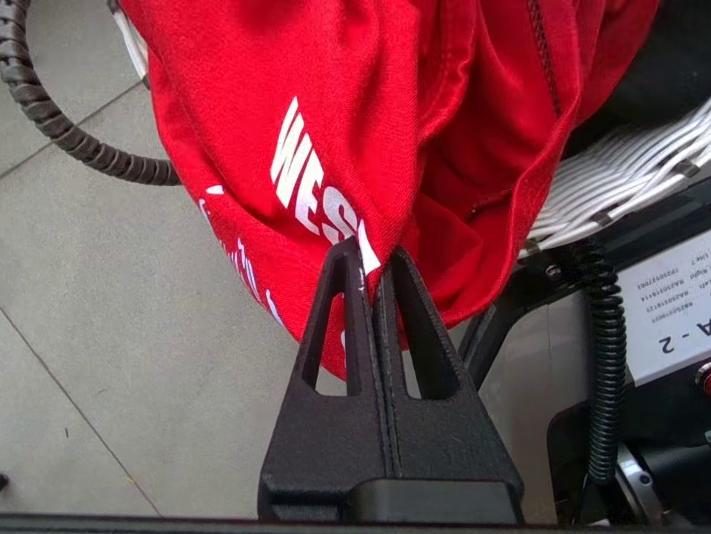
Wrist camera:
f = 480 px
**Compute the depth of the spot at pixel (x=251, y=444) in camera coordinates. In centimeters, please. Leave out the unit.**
71.1

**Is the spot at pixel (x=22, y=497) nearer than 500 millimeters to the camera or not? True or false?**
false

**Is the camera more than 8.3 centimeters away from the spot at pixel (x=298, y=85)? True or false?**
true

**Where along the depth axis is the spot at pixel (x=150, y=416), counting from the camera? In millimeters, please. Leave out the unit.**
696

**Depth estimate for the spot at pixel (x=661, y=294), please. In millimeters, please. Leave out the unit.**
350

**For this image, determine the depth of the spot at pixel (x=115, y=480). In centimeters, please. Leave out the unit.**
73.6

